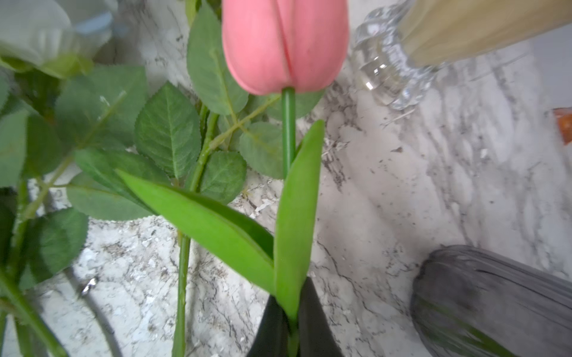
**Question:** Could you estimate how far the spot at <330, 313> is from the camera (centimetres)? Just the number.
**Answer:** 17.1

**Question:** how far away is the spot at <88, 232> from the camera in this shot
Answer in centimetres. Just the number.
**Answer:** 13.2

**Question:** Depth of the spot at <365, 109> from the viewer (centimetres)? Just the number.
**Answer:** 19.0

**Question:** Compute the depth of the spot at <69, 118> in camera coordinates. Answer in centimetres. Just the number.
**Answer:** 12.0

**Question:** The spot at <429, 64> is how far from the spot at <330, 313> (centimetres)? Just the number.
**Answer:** 20.8

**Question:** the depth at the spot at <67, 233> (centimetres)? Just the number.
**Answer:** 12.8

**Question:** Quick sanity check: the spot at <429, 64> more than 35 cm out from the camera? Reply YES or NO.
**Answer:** NO

